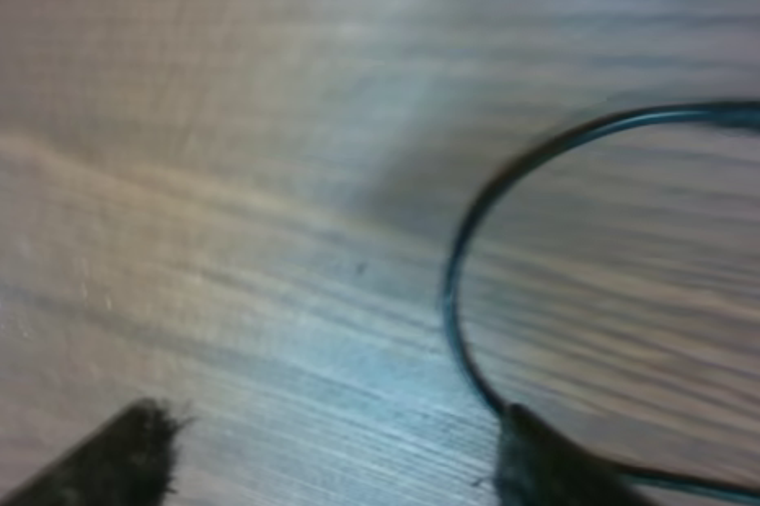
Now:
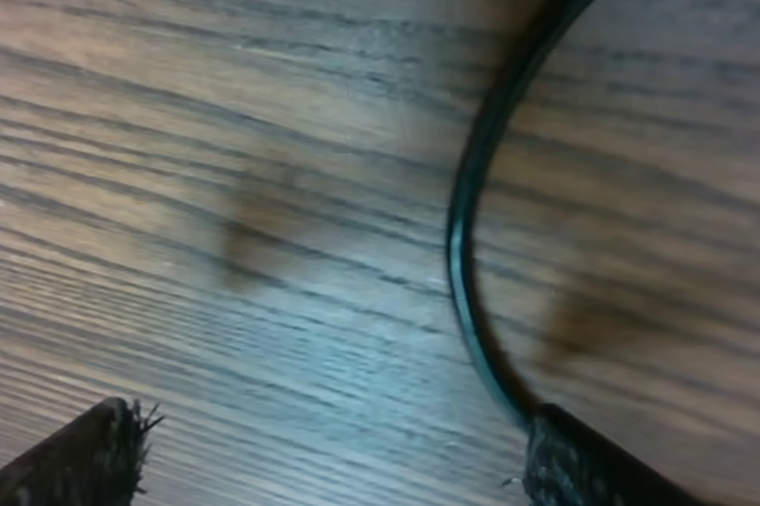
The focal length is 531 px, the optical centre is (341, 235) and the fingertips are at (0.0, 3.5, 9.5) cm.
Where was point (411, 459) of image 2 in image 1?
[425, 433]
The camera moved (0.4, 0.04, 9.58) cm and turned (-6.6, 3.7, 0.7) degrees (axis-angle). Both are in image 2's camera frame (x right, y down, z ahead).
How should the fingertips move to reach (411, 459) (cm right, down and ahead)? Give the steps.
In image 1: (425, 433)
Lens distortion: small
Corrected for the turn = (425, 433) rotated by (6.6, -3.7, -0.7) degrees = (390, 364)
Disparity in y = 364 - 459 = -95 px
Pixels from centre = 364 - 235 = 129 px
Depth = (focal length * move down - pixels from centre * move ahead) / disparity = (531 * 0.04 - 129 * 9.58) / (-95) = (21.24 - 1235.82) / (-95) = -1214.58 / (-95) = 12.8 cm
Right of the camera = (x - centre x) * depth / focal length = (411 - 341) * 12.8 / 531 = 1.7 cm
Down from the camera = (y - centre y) * depth / focal length = (459 - 235) * 12.8 / 531 = 5.4 cm
From the fingertips = (right, down, depth) - fingertips = (1.7, 5.4, 12.8) - (0.0, 3.5, 9.5) = (1.7, 1.9, 3.3) cm
If I closed now, would that point be between the fingertips? no
